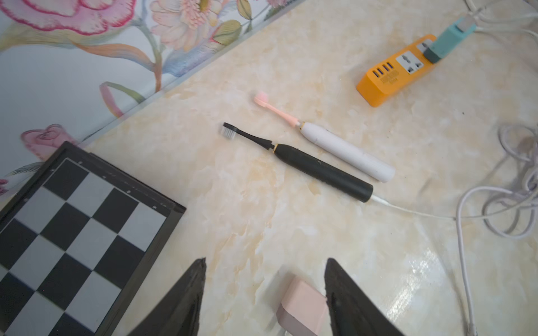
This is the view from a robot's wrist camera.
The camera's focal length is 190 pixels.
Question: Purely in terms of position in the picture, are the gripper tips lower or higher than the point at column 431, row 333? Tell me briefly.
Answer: In the picture, the gripper tips appear higher than the point at column 431, row 333.

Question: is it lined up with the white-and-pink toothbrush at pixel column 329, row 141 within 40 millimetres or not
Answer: No.

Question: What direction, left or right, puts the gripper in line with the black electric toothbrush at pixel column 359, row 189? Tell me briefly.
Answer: Easy: right.

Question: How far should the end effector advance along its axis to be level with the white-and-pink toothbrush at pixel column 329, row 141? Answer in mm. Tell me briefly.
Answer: Something like 186 millimetres.

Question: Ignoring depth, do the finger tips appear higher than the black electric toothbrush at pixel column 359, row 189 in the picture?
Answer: No.

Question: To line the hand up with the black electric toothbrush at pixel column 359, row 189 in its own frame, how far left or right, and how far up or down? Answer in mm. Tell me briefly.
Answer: It's 119 millimetres right and 48 millimetres down.

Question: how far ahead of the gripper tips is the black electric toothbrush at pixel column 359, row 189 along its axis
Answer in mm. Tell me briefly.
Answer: Roughly 138 millimetres.

